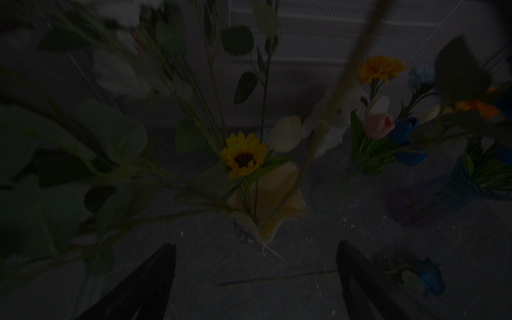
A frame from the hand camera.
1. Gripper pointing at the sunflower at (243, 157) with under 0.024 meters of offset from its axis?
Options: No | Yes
No
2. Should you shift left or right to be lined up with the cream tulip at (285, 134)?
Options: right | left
right
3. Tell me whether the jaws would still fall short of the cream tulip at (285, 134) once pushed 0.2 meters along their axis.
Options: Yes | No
No
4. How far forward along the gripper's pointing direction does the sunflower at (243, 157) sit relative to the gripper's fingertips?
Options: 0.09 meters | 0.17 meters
0.17 meters
